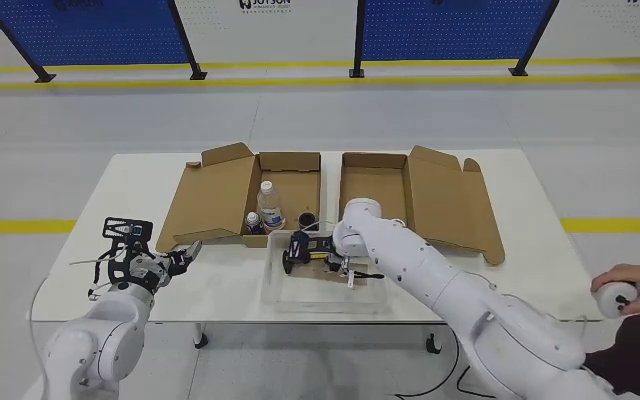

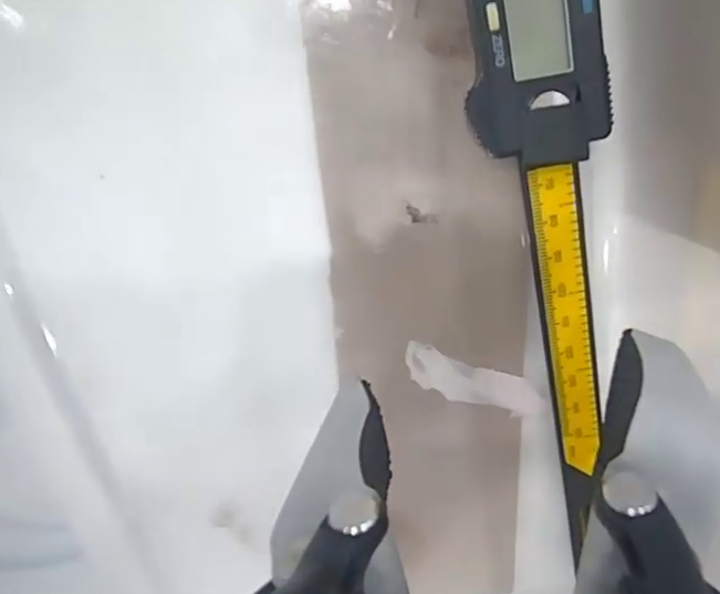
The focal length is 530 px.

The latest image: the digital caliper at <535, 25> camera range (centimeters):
12.5
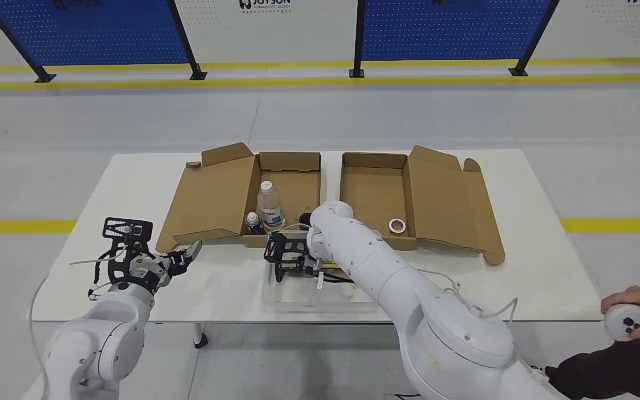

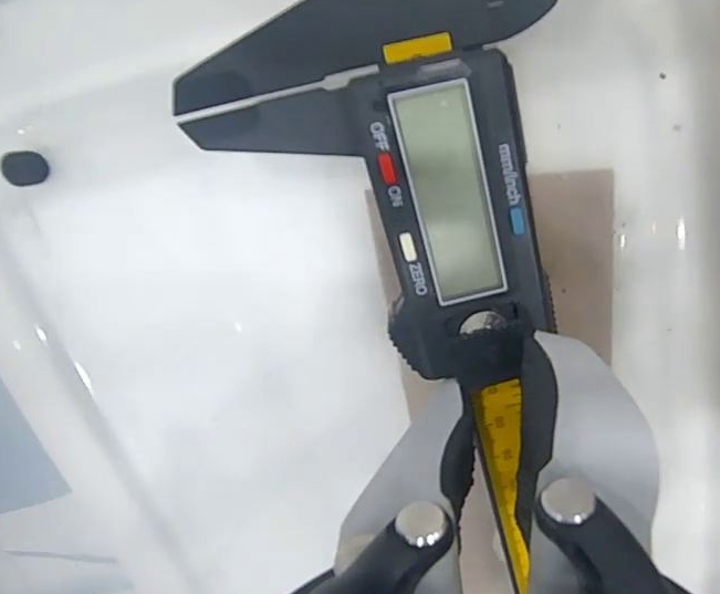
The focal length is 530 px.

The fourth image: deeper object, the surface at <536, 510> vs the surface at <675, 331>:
surface at <675, 331>
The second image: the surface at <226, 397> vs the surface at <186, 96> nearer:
surface at <186, 96>
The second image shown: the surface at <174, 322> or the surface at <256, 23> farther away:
surface at <174, 322>
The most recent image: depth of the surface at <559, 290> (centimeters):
12.9
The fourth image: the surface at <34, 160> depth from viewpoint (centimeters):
14.6
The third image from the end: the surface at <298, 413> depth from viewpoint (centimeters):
17.6
